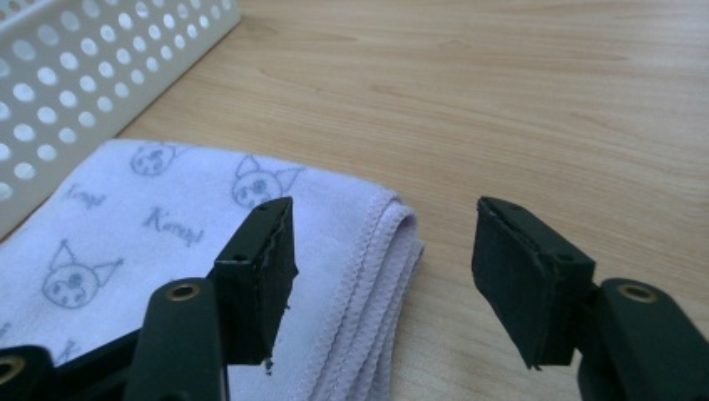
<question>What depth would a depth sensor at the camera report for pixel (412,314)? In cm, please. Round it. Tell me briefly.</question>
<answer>Around 14 cm.</answer>
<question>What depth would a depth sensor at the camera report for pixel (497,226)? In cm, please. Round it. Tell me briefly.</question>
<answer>Around 9 cm.</answer>
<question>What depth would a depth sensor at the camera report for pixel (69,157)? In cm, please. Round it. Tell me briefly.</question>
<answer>Around 22 cm.</answer>
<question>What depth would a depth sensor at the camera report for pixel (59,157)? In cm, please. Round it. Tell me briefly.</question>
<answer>Around 21 cm.</answer>
